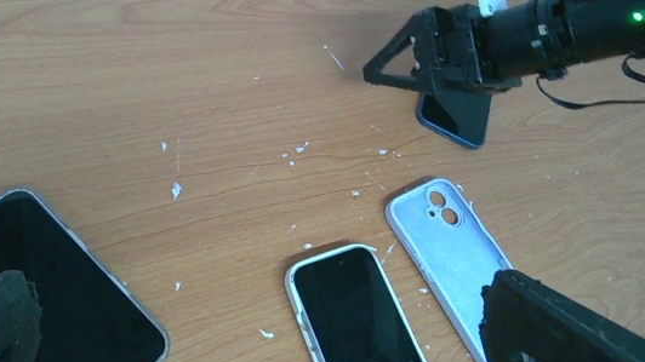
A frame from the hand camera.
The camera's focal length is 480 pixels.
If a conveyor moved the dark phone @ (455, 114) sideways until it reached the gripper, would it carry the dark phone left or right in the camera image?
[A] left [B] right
[A] left
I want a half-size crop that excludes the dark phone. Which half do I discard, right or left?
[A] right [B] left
[A] right
